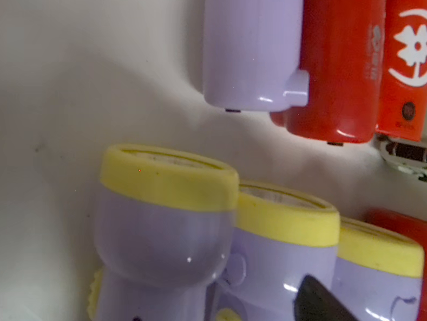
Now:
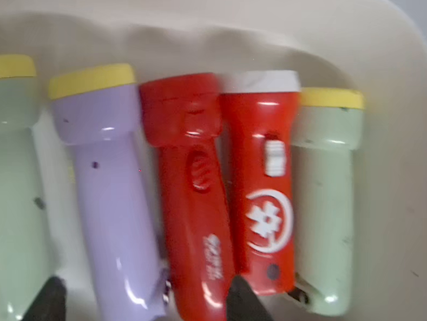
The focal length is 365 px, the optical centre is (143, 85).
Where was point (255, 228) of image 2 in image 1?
[401, 52]
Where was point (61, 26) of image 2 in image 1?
out of view
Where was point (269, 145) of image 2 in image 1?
out of view
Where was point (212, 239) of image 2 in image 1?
[376, 31]
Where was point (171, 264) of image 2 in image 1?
[311, 57]
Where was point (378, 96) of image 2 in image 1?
out of view
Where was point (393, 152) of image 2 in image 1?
out of view
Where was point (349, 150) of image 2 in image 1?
out of view
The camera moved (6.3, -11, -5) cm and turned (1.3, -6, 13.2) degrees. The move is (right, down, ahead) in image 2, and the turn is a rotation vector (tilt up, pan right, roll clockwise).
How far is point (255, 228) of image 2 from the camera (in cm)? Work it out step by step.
Match in image 1: (401, 52)
Lens distortion: small, but non-square pixels can throw off triangulation
Estimated depth ≈ 19.7 cm
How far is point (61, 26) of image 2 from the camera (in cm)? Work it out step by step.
Match in image 1: out of view, so can't triangulate
Estimated depth ≈ 21.5 cm
